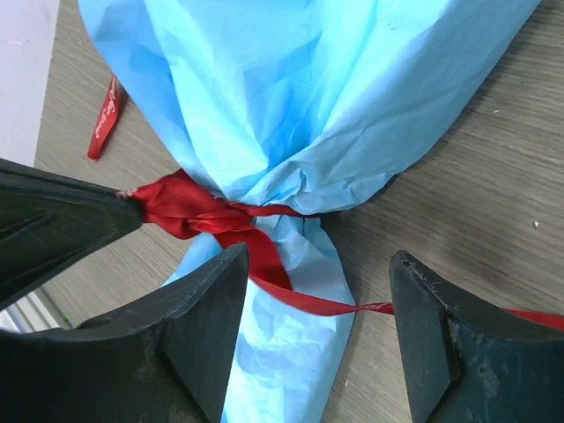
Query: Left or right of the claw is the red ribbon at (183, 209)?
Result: Left
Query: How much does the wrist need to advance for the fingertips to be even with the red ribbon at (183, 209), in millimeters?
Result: 37 mm
